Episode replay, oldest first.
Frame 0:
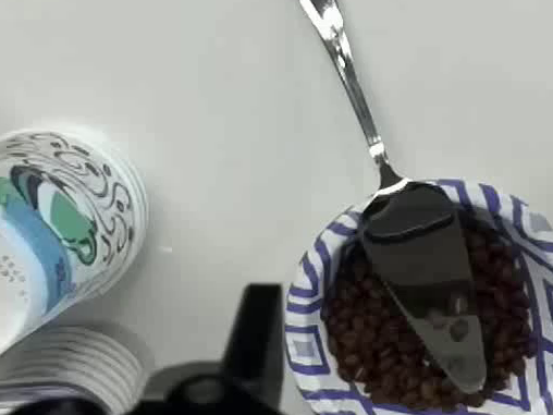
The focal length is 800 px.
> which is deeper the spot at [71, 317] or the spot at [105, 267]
the spot at [71, 317]
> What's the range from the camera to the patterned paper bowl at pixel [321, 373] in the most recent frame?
around 15.6 inches
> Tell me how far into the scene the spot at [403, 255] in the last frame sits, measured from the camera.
around 14.4 inches
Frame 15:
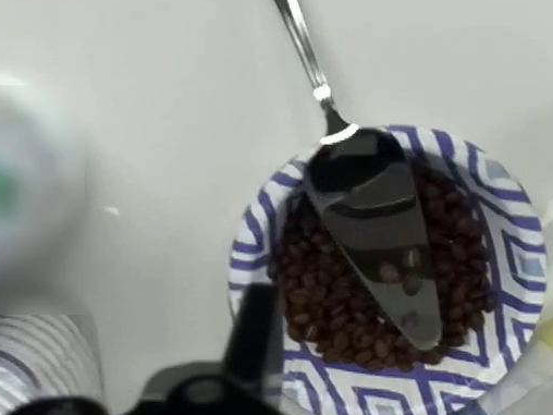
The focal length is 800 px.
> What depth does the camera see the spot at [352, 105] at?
around 15.1 inches
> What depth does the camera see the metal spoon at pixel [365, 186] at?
around 13.7 inches
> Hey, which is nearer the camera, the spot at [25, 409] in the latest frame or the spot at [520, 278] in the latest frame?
the spot at [25, 409] in the latest frame
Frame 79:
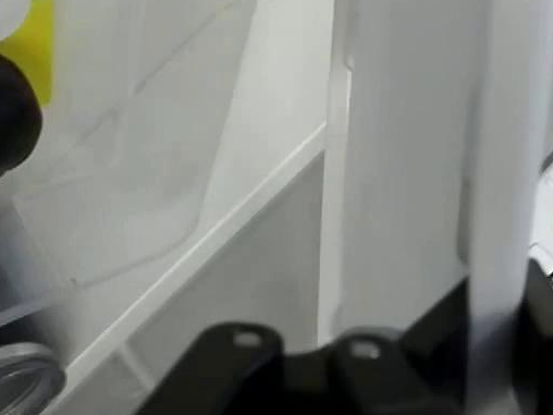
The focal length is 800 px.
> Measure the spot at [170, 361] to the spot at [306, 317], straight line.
around 3.0 inches
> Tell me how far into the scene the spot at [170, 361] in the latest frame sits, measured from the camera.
around 16.6 inches
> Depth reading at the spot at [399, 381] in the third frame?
around 4.5 inches
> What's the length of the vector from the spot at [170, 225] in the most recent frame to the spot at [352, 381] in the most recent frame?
around 13.0 inches
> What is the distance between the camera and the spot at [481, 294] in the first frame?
around 14.9 inches
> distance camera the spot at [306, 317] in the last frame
around 16.0 inches
